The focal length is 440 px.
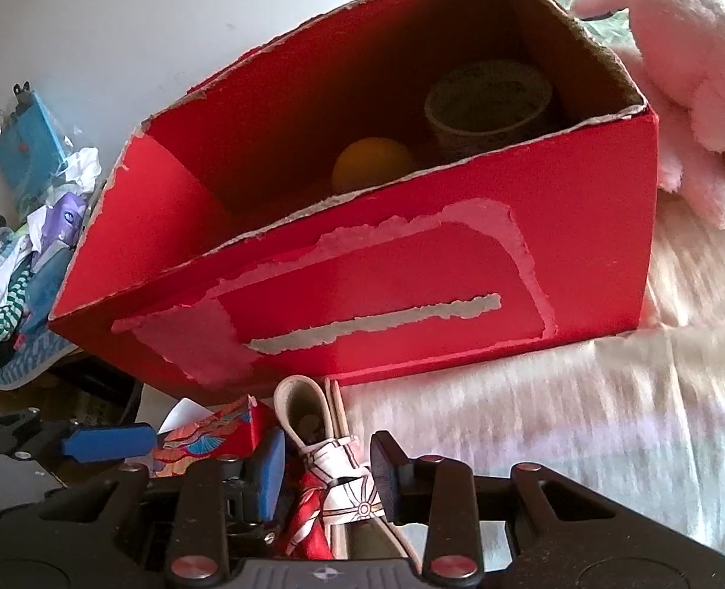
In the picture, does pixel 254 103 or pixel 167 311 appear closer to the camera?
pixel 167 311

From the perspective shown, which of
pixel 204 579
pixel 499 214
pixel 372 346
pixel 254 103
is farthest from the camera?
pixel 254 103

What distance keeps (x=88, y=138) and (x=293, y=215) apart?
82.6 cm

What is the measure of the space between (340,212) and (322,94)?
19.5 cm

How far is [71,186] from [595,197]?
873mm

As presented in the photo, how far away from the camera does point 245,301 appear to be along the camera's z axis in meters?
0.172

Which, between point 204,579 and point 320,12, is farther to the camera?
point 320,12

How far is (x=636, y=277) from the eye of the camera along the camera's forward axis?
156 millimetres

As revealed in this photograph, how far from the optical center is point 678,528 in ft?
0.435

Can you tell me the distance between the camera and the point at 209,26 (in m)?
0.583

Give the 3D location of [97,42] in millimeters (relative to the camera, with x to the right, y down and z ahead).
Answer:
(-445, -452, 577)

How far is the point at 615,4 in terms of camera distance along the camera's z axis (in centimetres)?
16.4

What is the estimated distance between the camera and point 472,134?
219 mm

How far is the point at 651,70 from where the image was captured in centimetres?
16.3

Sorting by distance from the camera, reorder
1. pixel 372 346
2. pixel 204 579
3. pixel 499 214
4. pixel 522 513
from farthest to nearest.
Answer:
pixel 372 346 > pixel 499 214 > pixel 522 513 > pixel 204 579

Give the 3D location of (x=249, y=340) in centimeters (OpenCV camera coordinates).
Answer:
(-5.2, 2.1, 19.9)

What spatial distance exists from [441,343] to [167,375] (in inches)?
6.24

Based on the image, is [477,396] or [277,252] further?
[477,396]

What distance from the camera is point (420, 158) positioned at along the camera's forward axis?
1.034ft

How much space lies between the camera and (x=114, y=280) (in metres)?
0.250

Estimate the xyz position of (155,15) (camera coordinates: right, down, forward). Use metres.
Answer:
(-0.318, -0.459, 0.554)

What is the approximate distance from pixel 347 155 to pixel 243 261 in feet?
0.460

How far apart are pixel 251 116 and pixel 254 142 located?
2.6cm
